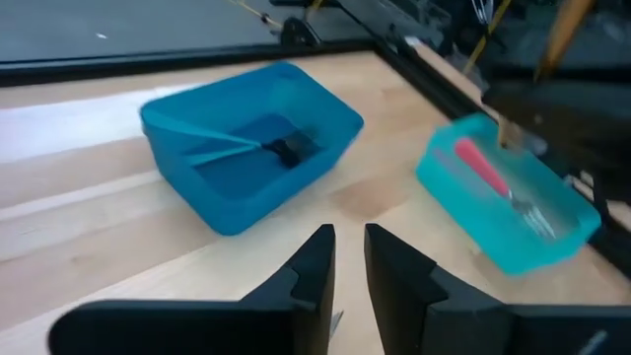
left or right of the jaws: the red-handled fork at (x=488, y=172)
A. left
B. right
B

Before grasping the teal-handled fork at (x=238, y=151), should you move the gripper right?
A. Yes
B. No
B

How far ahead, along the approach direction, is the teal-handled fork at (x=238, y=151) from the gripper fingers?
A. 34.6 cm
B. 23.2 cm
B

